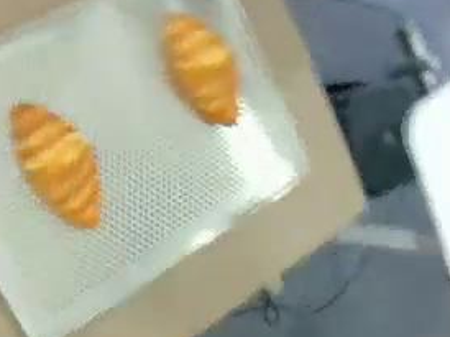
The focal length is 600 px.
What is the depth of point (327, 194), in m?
0.79
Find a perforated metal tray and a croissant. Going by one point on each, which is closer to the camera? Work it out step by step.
Perforated metal tray: at (181, 178), depth ≈ 68.4 cm
Croissant: at (53, 153), depth ≈ 56.7 cm
Depths: 56.7 < 68.4
Closer: croissant
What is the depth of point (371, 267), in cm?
201.8
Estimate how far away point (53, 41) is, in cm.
60.5
